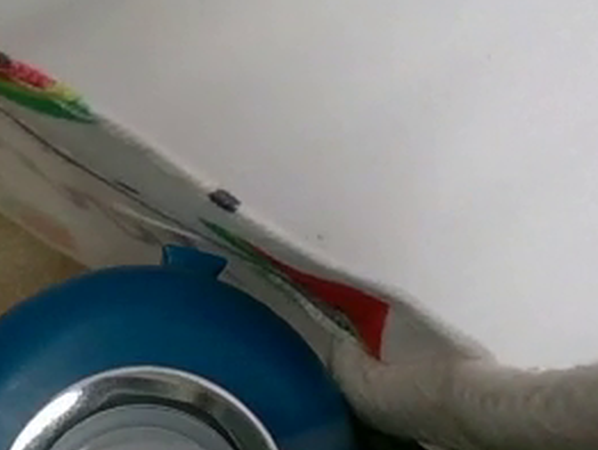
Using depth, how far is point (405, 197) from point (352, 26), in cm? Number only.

5.2

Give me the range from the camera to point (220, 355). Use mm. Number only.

106

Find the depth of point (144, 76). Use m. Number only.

0.249

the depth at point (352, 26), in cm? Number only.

26.6

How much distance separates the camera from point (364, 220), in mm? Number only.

263

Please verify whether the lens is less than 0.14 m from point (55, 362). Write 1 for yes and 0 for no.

1

